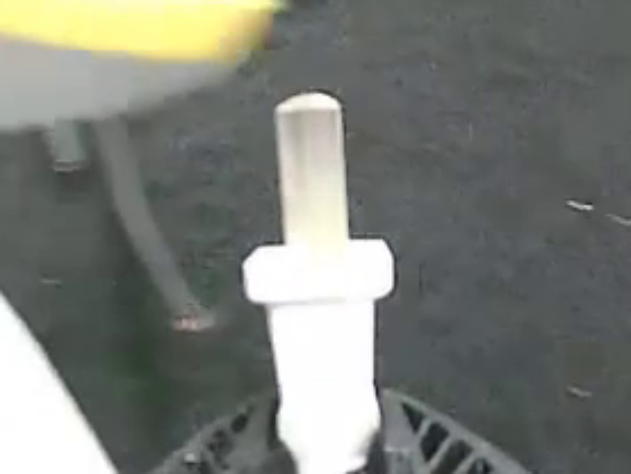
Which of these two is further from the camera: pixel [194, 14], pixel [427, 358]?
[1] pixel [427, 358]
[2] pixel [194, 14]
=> [1] pixel [427, 358]
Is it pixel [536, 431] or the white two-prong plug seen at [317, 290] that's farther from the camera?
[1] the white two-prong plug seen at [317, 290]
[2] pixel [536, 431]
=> [2] pixel [536, 431]
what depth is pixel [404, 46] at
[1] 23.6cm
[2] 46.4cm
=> [1] 23.6cm
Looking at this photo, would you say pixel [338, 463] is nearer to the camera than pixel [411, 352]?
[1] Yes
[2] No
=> [1] Yes
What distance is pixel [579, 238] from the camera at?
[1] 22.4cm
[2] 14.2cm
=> [1] 22.4cm
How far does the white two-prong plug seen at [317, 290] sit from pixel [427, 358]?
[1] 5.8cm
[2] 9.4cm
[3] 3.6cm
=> [2] 9.4cm
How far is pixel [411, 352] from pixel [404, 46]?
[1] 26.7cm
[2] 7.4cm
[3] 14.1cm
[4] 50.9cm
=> [2] 7.4cm
